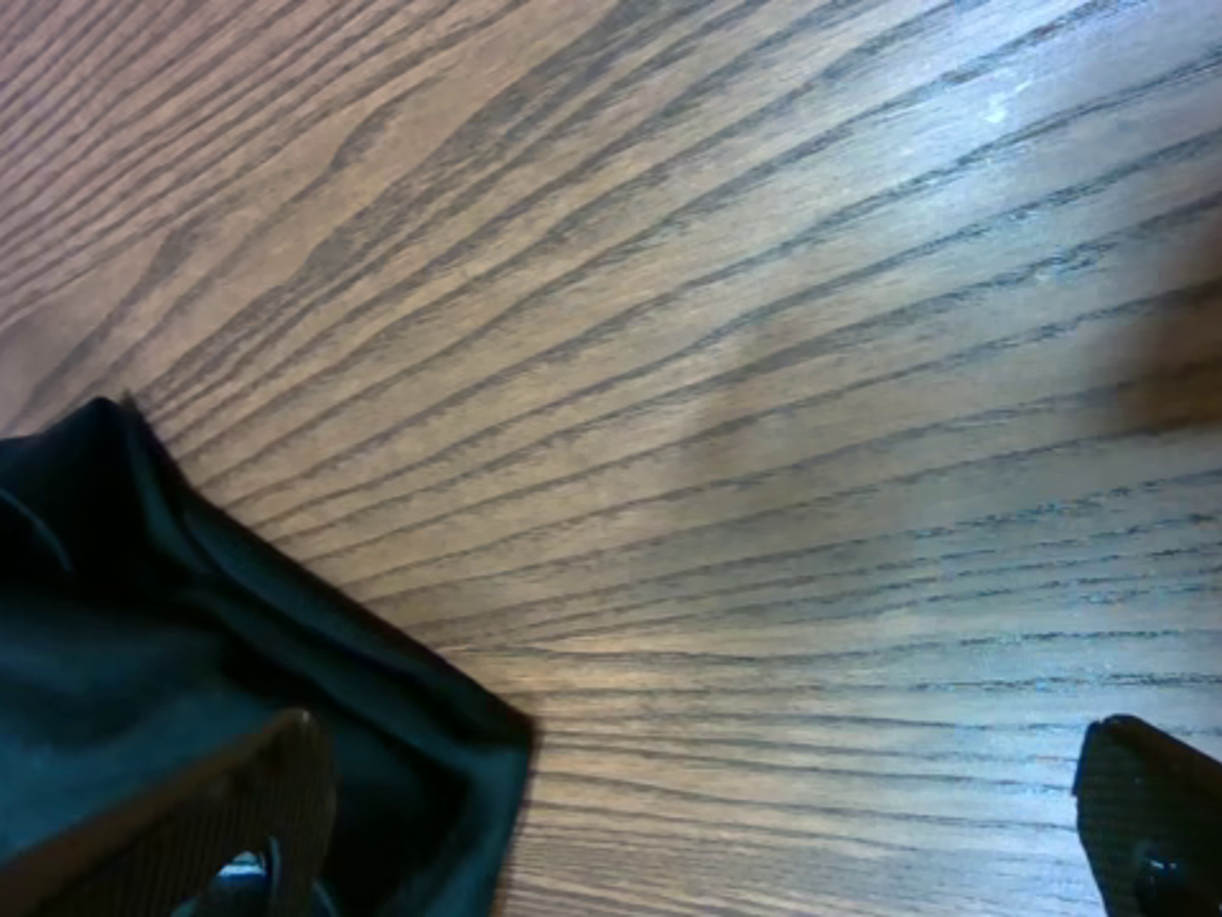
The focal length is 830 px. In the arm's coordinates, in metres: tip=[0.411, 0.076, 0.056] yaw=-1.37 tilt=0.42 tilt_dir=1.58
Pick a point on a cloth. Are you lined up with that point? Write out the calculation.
Cloth: at (113, 632)
Where the gripper would land: (848, 536)
Offset right in the picture ≈ -0.198 m
Offset up in the picture ≈ -0.060 m
Picture right, in the arm's axes = (cos(yaw), sin(yaw)) = (cos(-1.37), sin(-1.37)) = (0.199, -0.980)
Picture up, in the arm's axes = (-sin(yaw), cos(yaw)) = (0.980, 0.199)
Move = offset right · picture right + offset up · picture up = -0.198 · (0.199, -0.980) + (-0.060) · (0.980, 0.199) = (-0.098, 0.182) m
New position = tip + move = (0.411, 0.076) + (-0.098, 0.182) = (0.313, 0.258) m
Distance to move = √((-0.098)² + 0.182²) = 0.207 m
Lined up (within 0.02 m)? 0.207 ≥ 0.02, so no
